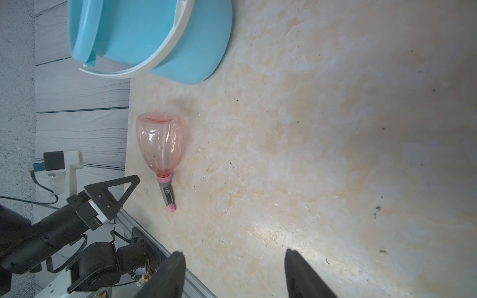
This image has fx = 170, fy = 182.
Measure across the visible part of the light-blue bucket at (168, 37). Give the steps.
True size ≈ 21.6 cm
Edges: (68, 42), (227, 42)
Size in pixels = 227 - 68 = 159 px
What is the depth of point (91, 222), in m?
0.277
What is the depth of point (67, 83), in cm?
50.2
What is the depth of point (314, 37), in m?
0.191
